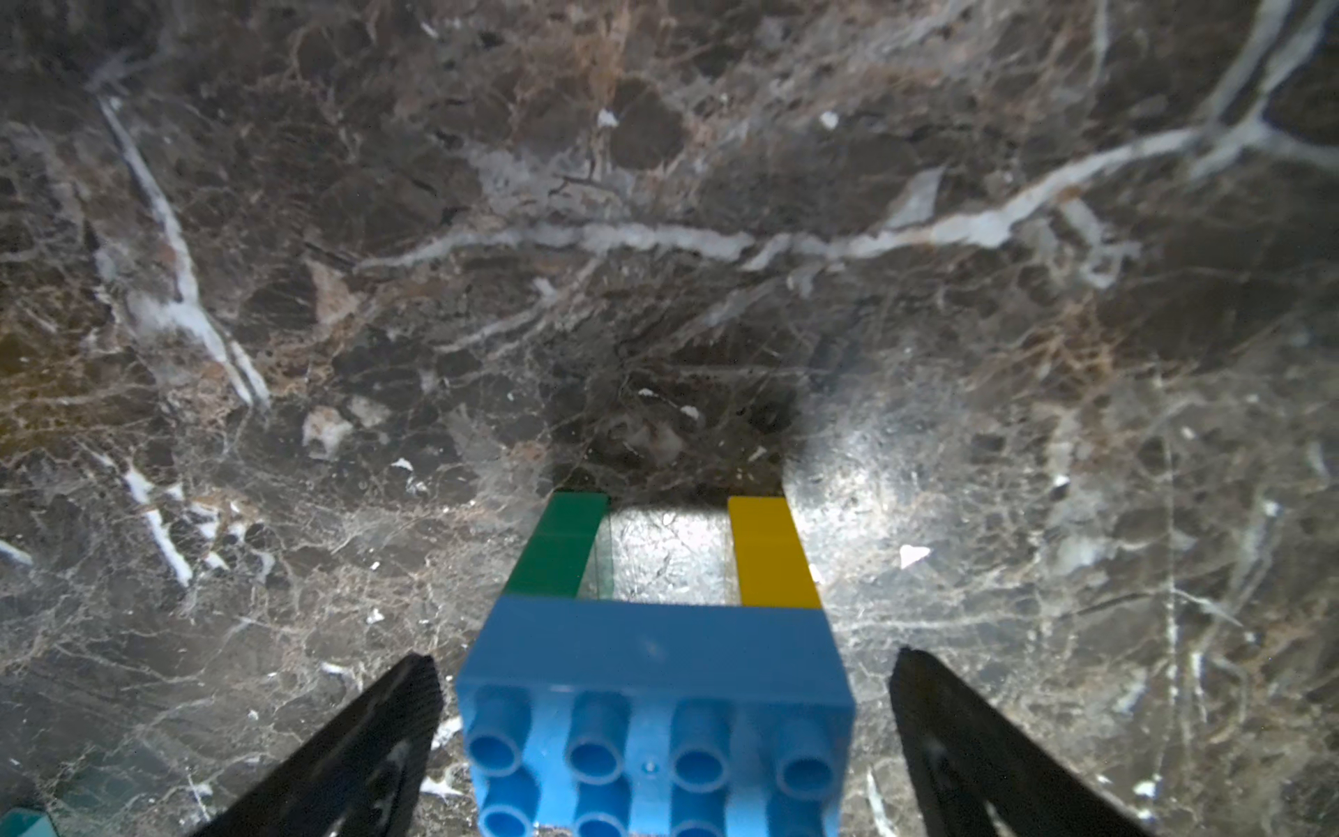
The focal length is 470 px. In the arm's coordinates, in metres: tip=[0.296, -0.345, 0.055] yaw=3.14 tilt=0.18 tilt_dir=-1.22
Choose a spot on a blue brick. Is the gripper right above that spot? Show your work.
Blue brick: at (653, 653)
Going straight down, the gripper lands at: (658, 671)
Gap right in the picture ≈ 0.000 m
Gap up in the picture ≈ 0.016 m
Picture right, in the arm's axes = (cos(yaw), sin(yaw)) = (cos(3.14), sin(3.14)) = (-1.000, 0.002)
Picture up, in the arm's axes = (-sin(yaw), cos(yaw)) = (-0.002, -1.000)
Move = gap right · picture right + gap up · picture up = 0.000 · (-1.000, 0.002) + 0.016 · (-0.002, -1.000) = (0.000, -0.016) m
Goal = tip + move = (0.296, -0.345) + (0.000, -0.016) = (0.296, -0.361) m
Length of the move = √(0.000² + (-0.016)²) = 0.016 m
Lined up (within 0.02 m)? 0.016 < 0.02, so yes
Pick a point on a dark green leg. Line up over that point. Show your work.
Dark green leg: at (559, 552)
Going straight down, the gripper lands at: (658, 671)
Gap right in the picture ≈ -0.023 m
Gap up in the picture ≈ 0.016 m
Picture right, in the arm's axes = (cos(yaw), sin(yaw)) = (cos(3.14), sin(3.14)) = (-1.000, 0.002)
Picture up, in the arm's axes = (-sin(yaw), cos(yaw)) = (-0.002, -1.000)
Move = gap right · picture right + gap up · picture up = -0.023 · (-1.000, 0.002) + 0.016 · (-0.002, -1.000) = (0.023, -0.016) m
Goal = tip + move = (0.296, -0.345) + (0.023, -0.016) = (0.319, -0.361) m
Length of the move = √(0.023² + (-0.016)²) = 0.028 m
Lined up before the move (within 0.02 m)? 0.028 ≥ 0.02, so no
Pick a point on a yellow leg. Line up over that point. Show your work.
Yellow leg: at (772, 556)
Going straight down, the gripper lands at: (658, 671)
Gap right in the picture ≈ 0.024 m
Gap up in the picture ≈ 0.017 m
Picture right, in the arm's axes = (cos(yaw), sin(yaw)) = (cos(3.14), sin(3.14)) = (-1.000, 0.002)
Picture up, in the arm's axes = (-sin(yaw), cos(yaw)) = (-0.002, -1.000)
Move = gap right · picture right + gap up · picture up = 0.024 · (-1.000, 0.002) + 0.017 · (-0.002, -1.000) = (-0.024, -0.017) m
Goal = tip + move = (0.296, -0.345) + (-0.024, -0.017) = (0.272, -0.362) m
Length of the move = √((-0.024)² + (-0.017)²) = 0.029 m
Lined up before the move (within 0.02 m)? 0.029 ≥ 0.02, so no
